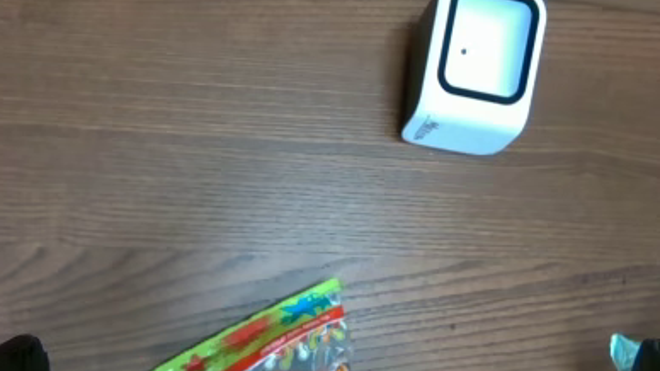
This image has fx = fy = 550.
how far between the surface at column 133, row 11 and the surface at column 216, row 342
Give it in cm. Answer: 26.9 centimetres
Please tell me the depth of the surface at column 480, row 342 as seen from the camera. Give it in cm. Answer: 44.1 centimetres
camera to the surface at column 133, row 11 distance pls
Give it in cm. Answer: 44.3 centimetres
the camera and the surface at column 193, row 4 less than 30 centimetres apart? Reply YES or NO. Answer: NO
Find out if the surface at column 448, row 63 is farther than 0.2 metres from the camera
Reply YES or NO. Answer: YES
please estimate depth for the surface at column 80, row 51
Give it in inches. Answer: 16.8 inches
